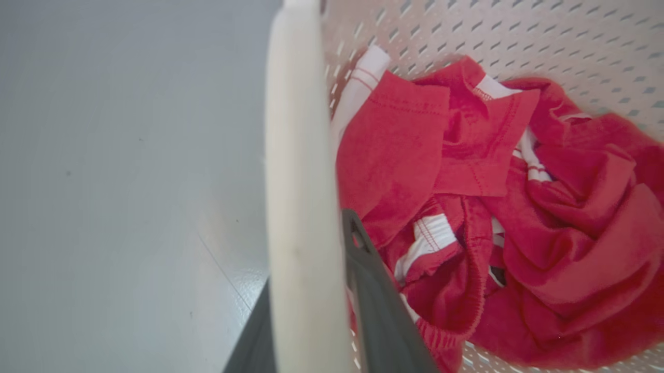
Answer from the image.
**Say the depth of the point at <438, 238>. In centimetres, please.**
14.2

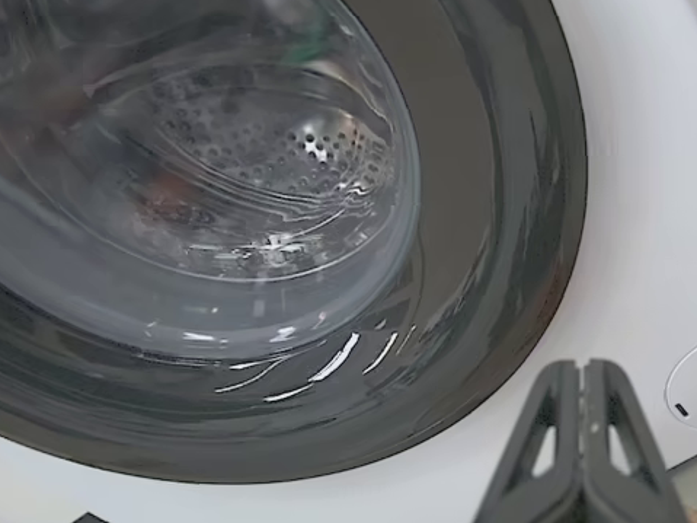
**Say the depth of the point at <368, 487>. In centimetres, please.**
57.4

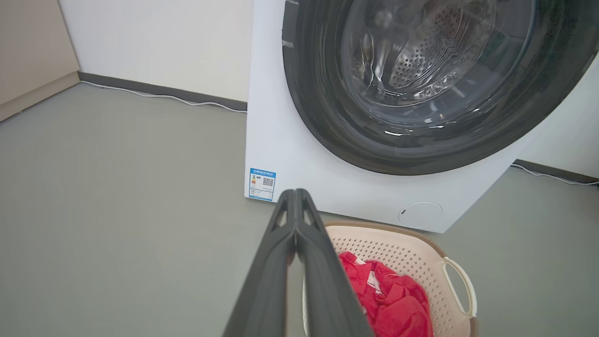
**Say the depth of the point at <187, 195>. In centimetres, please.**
58.3

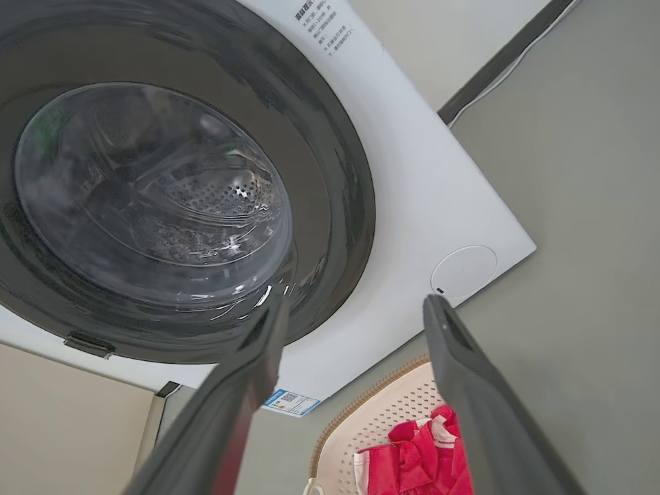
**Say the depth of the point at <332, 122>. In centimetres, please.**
33.2

